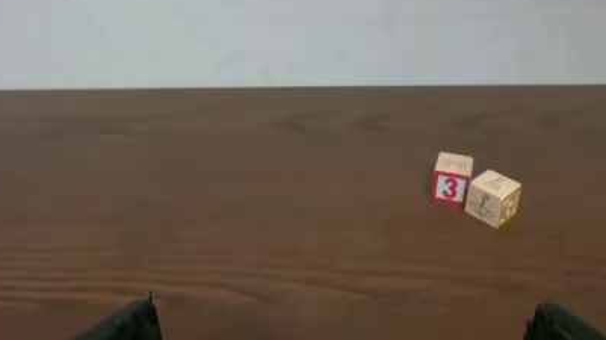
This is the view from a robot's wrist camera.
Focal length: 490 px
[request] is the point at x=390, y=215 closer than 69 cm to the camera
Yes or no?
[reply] Yes
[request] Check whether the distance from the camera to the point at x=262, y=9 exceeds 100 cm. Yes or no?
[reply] No
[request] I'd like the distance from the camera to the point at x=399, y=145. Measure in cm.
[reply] Around 48.0 cm
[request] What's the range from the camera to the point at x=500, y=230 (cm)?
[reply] Around 36.9 cm
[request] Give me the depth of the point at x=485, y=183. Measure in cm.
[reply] Around 36.9 cm
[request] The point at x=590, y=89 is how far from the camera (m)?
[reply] Around 0.580 m
